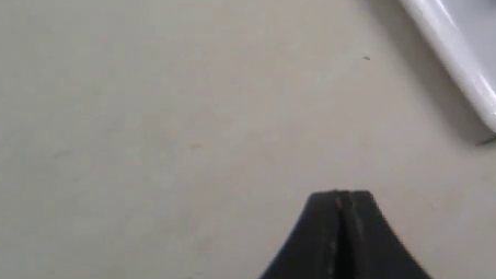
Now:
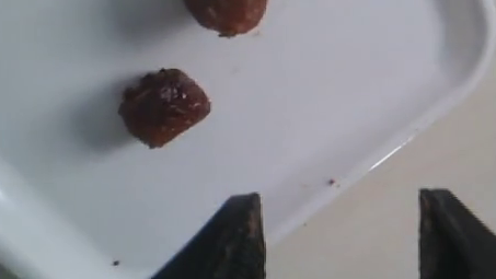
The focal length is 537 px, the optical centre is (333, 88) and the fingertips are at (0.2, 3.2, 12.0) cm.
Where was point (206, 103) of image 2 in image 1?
out of view
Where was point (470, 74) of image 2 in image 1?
out of view
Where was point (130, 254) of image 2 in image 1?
out of view
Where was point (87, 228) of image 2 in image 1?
[489, 61]
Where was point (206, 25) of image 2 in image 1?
out of view
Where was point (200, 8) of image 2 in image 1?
out of view
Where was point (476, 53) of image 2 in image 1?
out of view
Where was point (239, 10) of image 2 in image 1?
out of view
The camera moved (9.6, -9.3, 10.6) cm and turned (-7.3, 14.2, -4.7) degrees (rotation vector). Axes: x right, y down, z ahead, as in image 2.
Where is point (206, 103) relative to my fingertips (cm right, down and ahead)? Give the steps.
In image 1: out of view, so can't triangulate
Depth by eye ≈ 17.1 cm
Right of the camera = (x − centre x) × depth ÷ focal length = (206 − 333) × 17.1 ÷ 537 = -4.0 cm
Down from the camera = (y − centre y) × depth ÷ focal length = (103 − 88) × 17.1 ÷ 537 = 0.5 cm
Offset = (right, down, depth) − fingertips = (-4.0, 0.5, 17.1) − (0.2, 3.2, 12.0) = (-4.2, -2.7, 5.1) cm
Between the fingers? no
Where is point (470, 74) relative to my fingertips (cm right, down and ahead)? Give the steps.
In image 1: out of view, so can't triangulate
Depth by eye ≈ 23.5 cm
Right of the camera = (x − centre x) × depth ÷ focal length = (470 − 333) × 23.5 ÷ 537 = 6.0 cm
Down from the camera = (y − centre y) × depth ÷ focal length = (74 − 88) × 23.5 ÷ 537 = -0.6 cm
Offset = (right, down, depth) − fingertips = (6.0, -0.6, 23.5) − (0.2, 3.2, 12.0) = (5.8, -3.8, 11.5) cm
Between the fingers? no
